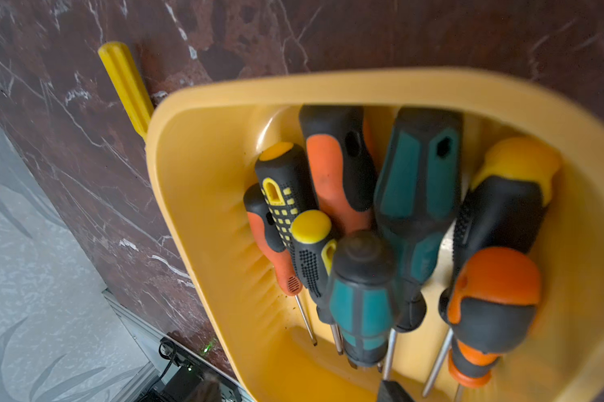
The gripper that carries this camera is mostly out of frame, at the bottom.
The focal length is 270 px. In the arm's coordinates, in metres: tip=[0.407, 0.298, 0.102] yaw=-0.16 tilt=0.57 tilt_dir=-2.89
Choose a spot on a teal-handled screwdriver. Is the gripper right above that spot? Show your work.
Teal-handled screwdriver: at (418, 186)
Where the gripper would land: (334, 325)
Gap right in the picture ≈ 0.014 m
Gap up in the picture ≈ 0.051 m
Picture right, in the arm's axes = (cos(yaw), sin(yaw)) = (cos(-0.16), sin(-0.16)) = (0.987, -0.159)
Picture up, in the arm's axes = (-sin(yaw), cos(yaw)) = (0.159, 0.987)
Move = gap right × picture right + gap up × picture up = 0.014 × (0.987, -0.159) + 0.051 × (0.159, 0.987) = (0.022, 0.048) m
Target = tip + move = (0.407, 0.298) + (0.022, 0.048) = (0.429, 0.346) m
Distance to move = √(0.022² + 0.048²) = 0.053 m
Lined up (within 0.02 m)? 0.053 ≥ 0.02, so no
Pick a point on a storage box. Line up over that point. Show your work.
Storage box: at (561, 381)
Where the gripper would land: (334, 325)
Gap right in the picture ≈ 0.065 m
Gap up in the picture ≈ 0.024 m (as if seen from straight overhead; perspective puts the point's pixel below the landing spot)
Picture right, in the arm's axes = (cos(yaw), sin(yaw)) = (cos(-0.16), sin(-0.16)) = (0.987, -0.159)
Picture up, in the arm's axes = (-sin(yaw), cos(yaw)) = (0.159, 0.987)
Move = gap right × picture right + gap up × picture up = 0.065 × (0.987, -0.159) + 0.024 × (0.159, 0.987) = (0.068, 0.013) m
Target = tip + move = (0.407, 0.298) + (0.068, 0.013) = (0.475, 0.311) m
Distance to move = √(0.068² + 0.013²) = 0.069 m
Lined up to begin with (within 0.02 m)? 0.069 ≥ 0.02, so no
